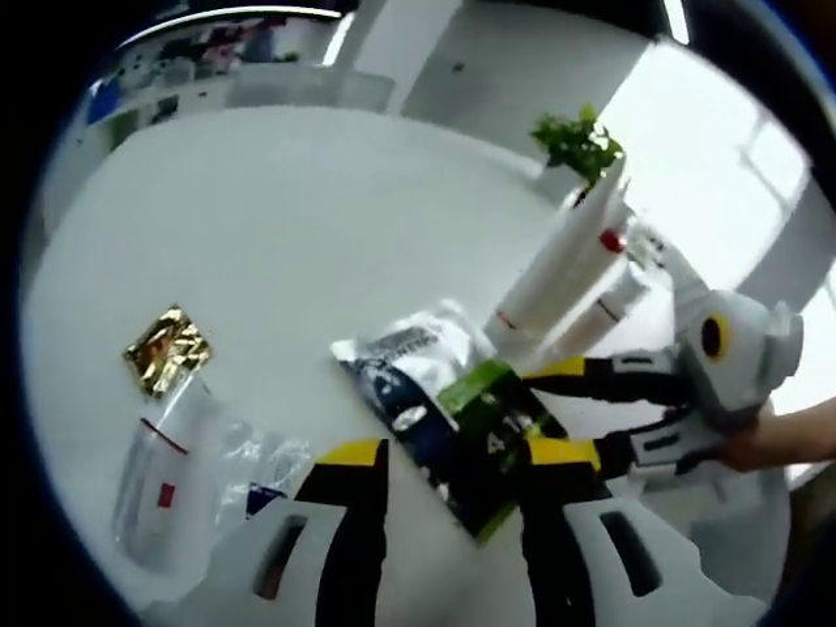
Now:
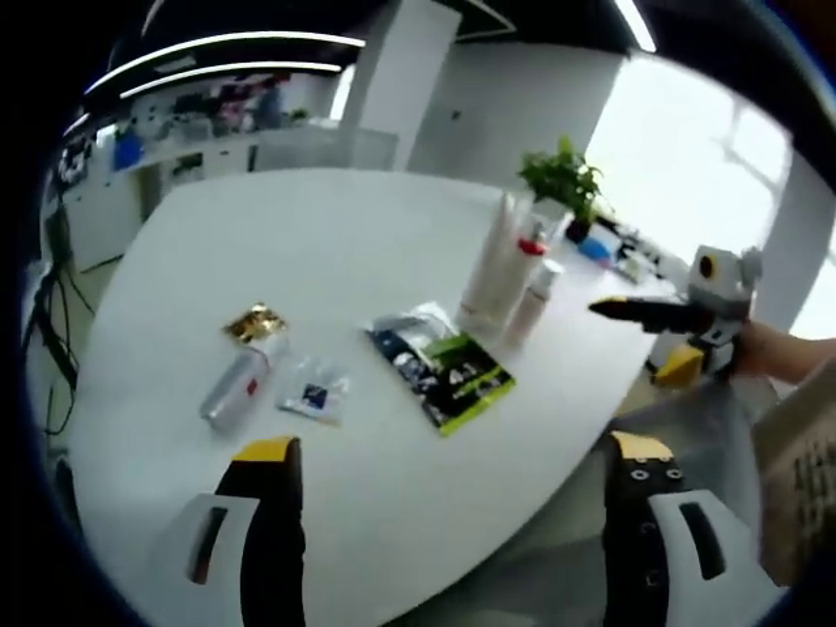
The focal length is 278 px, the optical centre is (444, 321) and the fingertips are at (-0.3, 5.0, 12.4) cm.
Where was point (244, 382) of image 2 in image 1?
[152, 489]
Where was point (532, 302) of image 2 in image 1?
[600, 320]
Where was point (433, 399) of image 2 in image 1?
[460, 488]
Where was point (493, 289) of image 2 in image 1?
[549, 298]
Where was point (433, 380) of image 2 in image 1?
[460, 455]
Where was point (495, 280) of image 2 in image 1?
[557, 287]
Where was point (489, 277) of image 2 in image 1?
[551, 284]
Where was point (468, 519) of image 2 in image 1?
out of view
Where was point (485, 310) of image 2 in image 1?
[532, 325]
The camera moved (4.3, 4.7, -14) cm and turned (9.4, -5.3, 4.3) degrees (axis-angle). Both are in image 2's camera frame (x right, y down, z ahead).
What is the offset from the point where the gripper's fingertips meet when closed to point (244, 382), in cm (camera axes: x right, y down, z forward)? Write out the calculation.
Same point in image 1: (152, 489)
Lens distortion: too large to triangulate
Estimated depth ~ 18.8 cm
Right of the camera ~ -17.2 cm
Down from the camera ~ 5.2 cm
From the fingertips = (right, down, depth) - fingertips = (-17.2, 5.2, 18.8) - (-0.3, 5.0, 12.4) = (-16.9, 0.2, 6.4) cm
Between the fingers? no
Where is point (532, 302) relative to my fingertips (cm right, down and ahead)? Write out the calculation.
Same point in image 1: (600, 320)
Lens distortion: too large to triangulate
Estimated depth ~ 33.0 cm
Right of the camera ~ 10.8 cm
Down from the camera ~ -2.3 cm
From the fingertips = (right, down, depth) - fingertips = (10.8, -2.3, 33.0) - (-0.3, 5.0, 12.4) = (11.1, -7.3, 20.6) cm
Between the fingers? no
